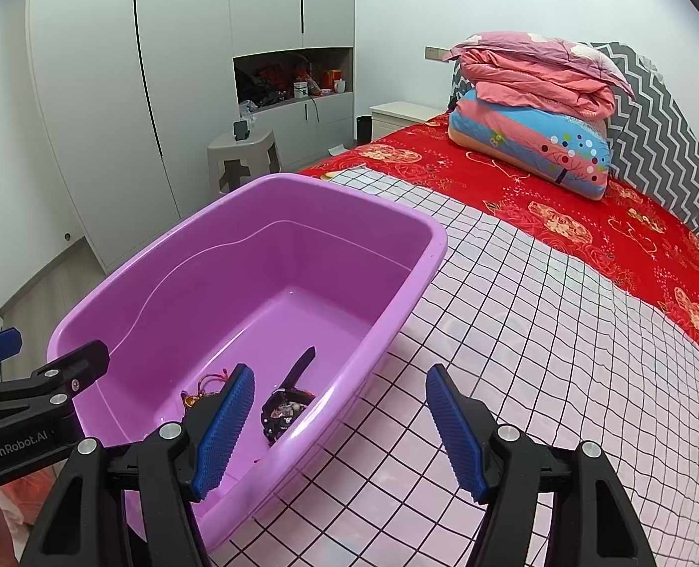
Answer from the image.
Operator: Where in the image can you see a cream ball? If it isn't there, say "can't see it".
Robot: can't see it
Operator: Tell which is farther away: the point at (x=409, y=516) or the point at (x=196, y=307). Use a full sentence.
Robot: Of the point at (x=409, y=516) and the point at (x=196, y=307), the one with the larger depth is the point at (x=196, y=307).
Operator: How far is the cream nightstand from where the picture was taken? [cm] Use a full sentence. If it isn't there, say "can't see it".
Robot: The range from the camera to the cream nightstand is 157.6 cm.
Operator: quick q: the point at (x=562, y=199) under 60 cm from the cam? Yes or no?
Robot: no
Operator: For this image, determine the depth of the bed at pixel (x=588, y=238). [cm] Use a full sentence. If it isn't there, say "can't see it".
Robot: The bed at pixel (x=588, y=238) appears at a camera distance of 66.3 cm.
